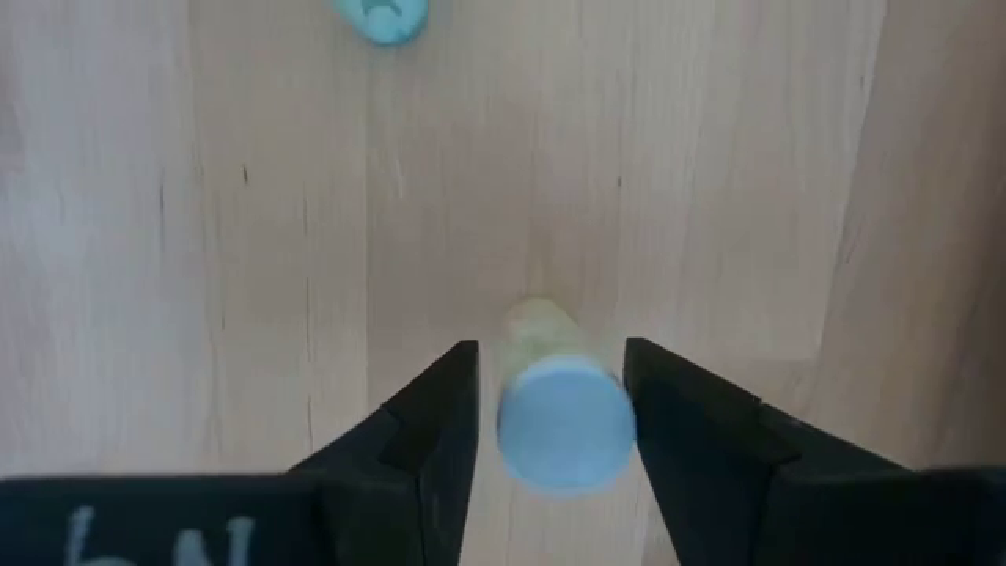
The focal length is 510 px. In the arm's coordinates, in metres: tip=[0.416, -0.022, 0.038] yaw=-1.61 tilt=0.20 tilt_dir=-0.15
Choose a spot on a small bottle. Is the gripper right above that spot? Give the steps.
Small bottle: pixel (563, 417)
Going straight down, the gripper lands at: (550, 362)
Gap right in the picture ≈ 0.000 m
Gap up in the picture ≈ -0.003 m
Picture right, in the arm's axes = (cos(yaw), sin(yaw)) = (cos(-1.61), sin(-1.61)) = (-0.039, -0.999)
Picture up, in the arm's axes = (-sin(yaw), cos(yaw)) = (0.999, -0.039)
Move = gap right × picture right + gap up × picture up = 0.000 × (-0.039, -0.999) + (-0.003) × (0.999, -0.039) = (-0.003, 0.000) m
New position = tip + move = (0.416, -0.022) + (-0.003, 0.000) = (0.413, -0.022) m
Distance to move = √((-0.003)² + 0.000²) = 0.003 m
Lined up (within 0.02 m)? 0.003 < 0.02, so yes
